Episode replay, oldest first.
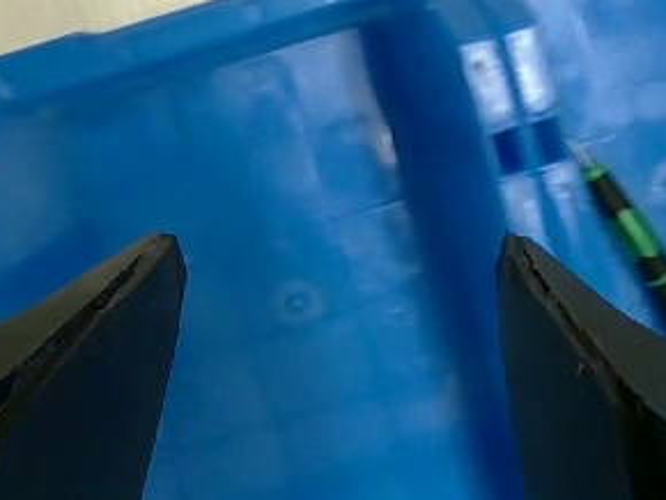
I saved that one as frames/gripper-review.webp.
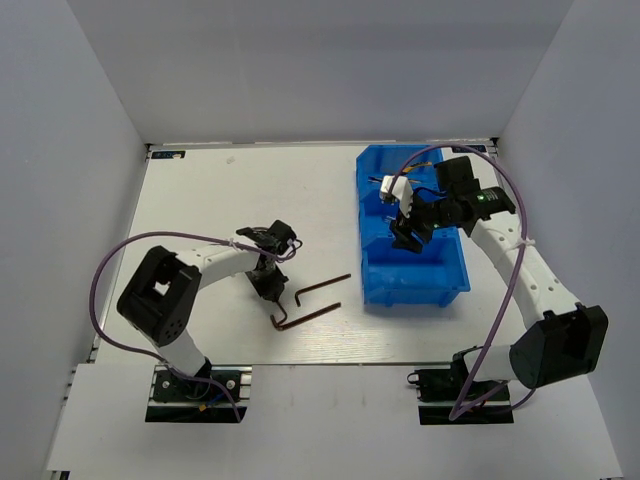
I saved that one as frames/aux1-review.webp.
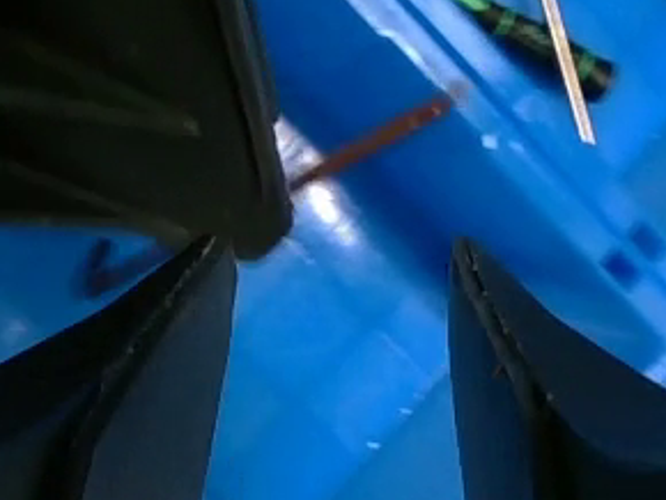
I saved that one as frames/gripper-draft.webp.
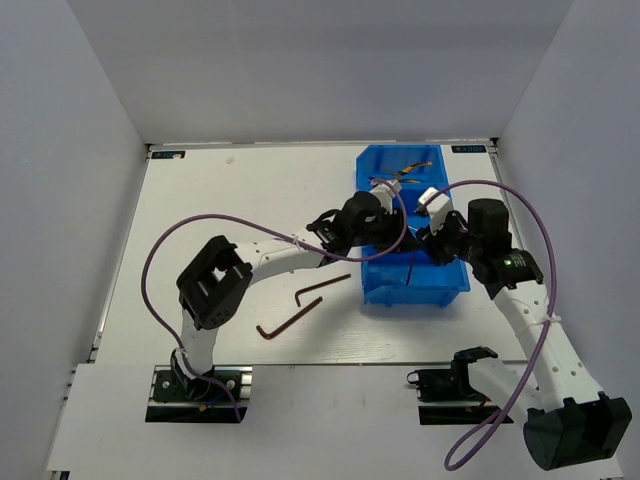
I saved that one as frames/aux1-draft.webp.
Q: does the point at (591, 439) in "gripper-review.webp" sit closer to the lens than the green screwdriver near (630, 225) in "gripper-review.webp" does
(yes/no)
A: yes
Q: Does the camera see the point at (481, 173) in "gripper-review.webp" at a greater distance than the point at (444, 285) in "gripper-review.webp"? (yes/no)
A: no
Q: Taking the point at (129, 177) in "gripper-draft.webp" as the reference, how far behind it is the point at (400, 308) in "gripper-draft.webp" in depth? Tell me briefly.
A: Roughly 19.0 centimeters.
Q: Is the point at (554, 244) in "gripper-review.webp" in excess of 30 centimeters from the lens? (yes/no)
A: no
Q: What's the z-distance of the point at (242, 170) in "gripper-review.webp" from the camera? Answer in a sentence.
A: That's 33.3 centimeters.
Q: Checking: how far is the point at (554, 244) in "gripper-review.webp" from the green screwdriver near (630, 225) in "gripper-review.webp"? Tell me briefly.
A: Estimated: 11.2 centimeters.
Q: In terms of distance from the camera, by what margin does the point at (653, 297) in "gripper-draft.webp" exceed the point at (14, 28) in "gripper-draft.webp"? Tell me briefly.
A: Estimated 12.0 centimeters.
